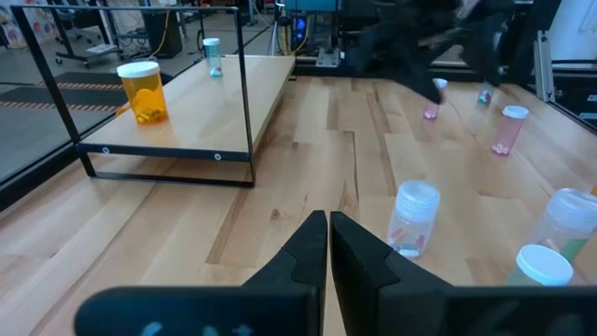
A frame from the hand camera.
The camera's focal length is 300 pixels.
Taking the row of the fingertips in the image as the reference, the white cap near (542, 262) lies below it.
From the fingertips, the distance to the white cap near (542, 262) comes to 6.1 in.
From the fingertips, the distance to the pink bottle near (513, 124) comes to 14.4 in.
